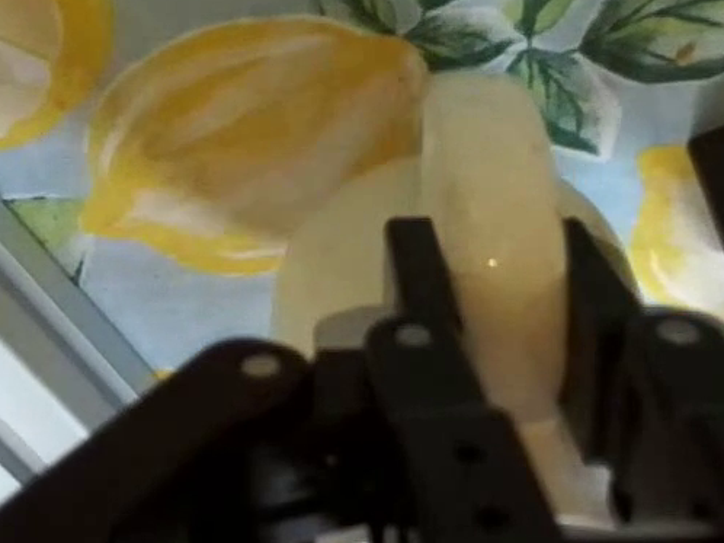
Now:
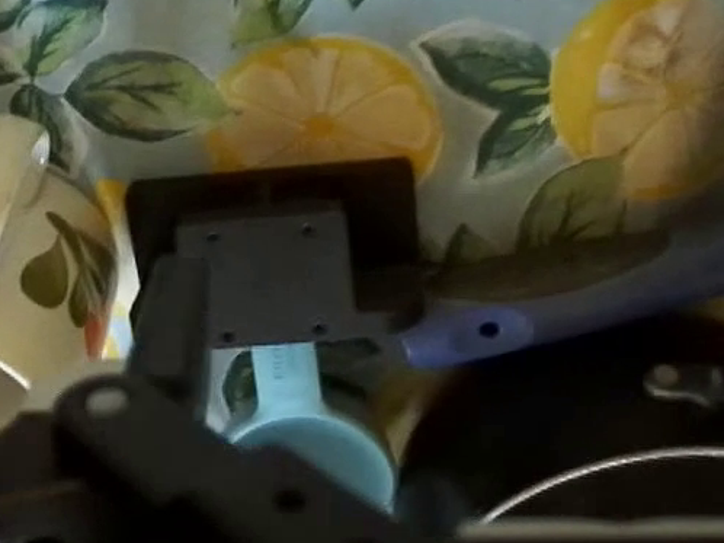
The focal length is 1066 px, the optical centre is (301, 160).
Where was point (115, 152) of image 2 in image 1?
[662, 105]
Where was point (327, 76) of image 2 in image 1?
out of view
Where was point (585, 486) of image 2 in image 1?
out of view
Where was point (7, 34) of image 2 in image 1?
out of view
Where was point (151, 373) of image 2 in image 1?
on the gripper
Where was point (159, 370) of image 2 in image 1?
on the gripper
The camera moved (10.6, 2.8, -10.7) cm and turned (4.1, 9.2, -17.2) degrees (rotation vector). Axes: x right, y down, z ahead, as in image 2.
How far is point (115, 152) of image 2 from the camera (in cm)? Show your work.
Match in image 1: (662, 105)
Lens distortion: small
Corrected for the turn = (662, 105) rotated by (-4.1, -9.2, 17.2) degrees = (471, 261)
Shift in x = 471 - 115 = 356 px
Pixels from centre = 471 - 301 = 170 px
Depth = (focal length * move right - pixels from centre * move ahead) / shift = (1066 * 10.6 - 170 * (-10.7)) / 356 = (11299.6 - (-1819)) / 356 = 13118.6 / 356 = 36.9 cm
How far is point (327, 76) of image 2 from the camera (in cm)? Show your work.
Match in image 1: out of view, so can't triangulate
Depth by eye ≈ 35.1 cm
